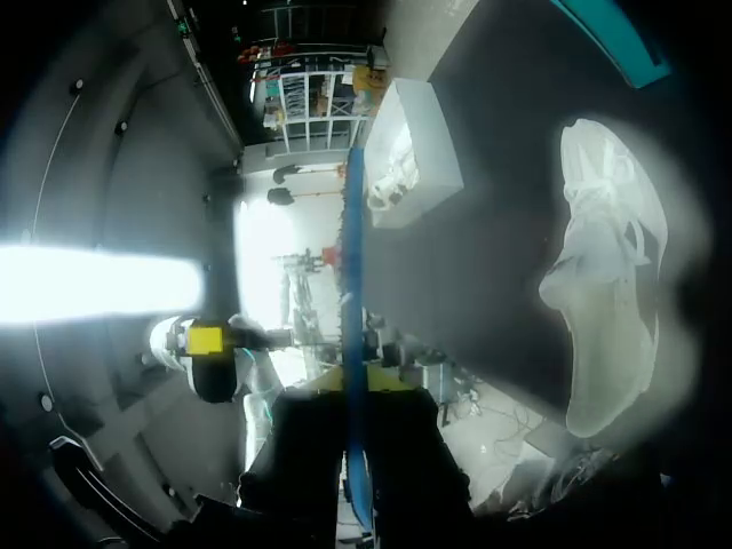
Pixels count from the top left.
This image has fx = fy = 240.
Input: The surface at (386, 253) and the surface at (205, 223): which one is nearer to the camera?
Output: the surface at (386, 253)
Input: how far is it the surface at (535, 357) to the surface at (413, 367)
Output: approx. 1.767 m
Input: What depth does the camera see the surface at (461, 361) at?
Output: approx. 0.500 m
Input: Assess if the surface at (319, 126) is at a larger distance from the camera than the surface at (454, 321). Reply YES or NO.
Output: YES
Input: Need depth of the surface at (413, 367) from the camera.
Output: approx. 1.908 m
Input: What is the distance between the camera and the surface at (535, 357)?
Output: approx. 0.275 m
